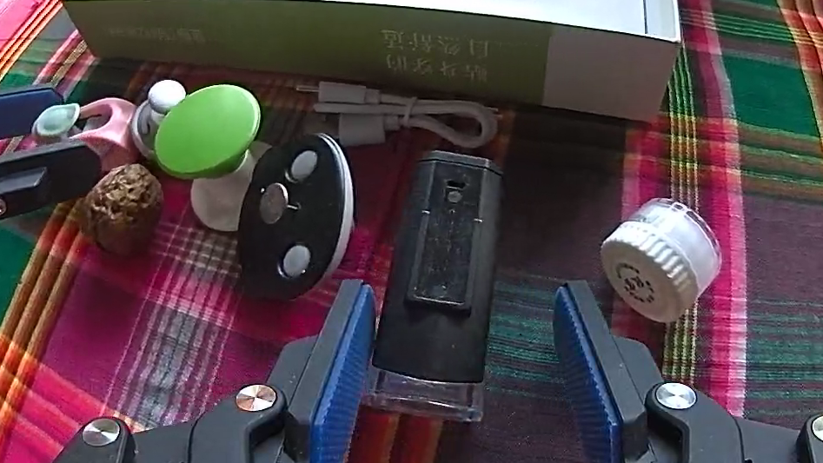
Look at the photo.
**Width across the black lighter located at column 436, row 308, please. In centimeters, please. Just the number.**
2.2

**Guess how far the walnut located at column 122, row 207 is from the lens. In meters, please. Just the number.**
0.133

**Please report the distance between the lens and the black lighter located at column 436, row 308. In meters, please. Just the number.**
0.108

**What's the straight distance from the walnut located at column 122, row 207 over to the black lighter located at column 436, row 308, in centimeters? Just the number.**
9.8

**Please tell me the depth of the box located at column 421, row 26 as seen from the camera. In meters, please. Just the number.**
0.152

